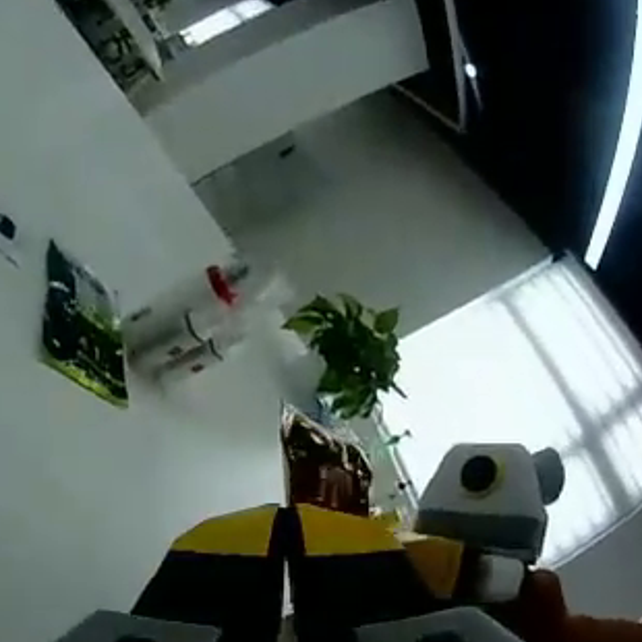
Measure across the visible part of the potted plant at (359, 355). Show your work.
True size ~ 31.5 cm
Edge pixels: (332, 300), (378, 393)
Apparent size = sqrt((378 - 332)**2 + (393 - 300)**2) = 104 px
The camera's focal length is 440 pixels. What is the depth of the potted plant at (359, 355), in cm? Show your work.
Depth = focal length * true size / apparent size = 440 * 31.5 / 104 = 133.3 cm
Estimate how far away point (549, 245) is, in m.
2.741
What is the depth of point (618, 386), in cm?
216.8
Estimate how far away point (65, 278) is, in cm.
39.5
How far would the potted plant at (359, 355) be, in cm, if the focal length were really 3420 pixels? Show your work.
Depth = focal length * true size / apparent size = 3420 * 31.5 / 104 = 1035.9 cm
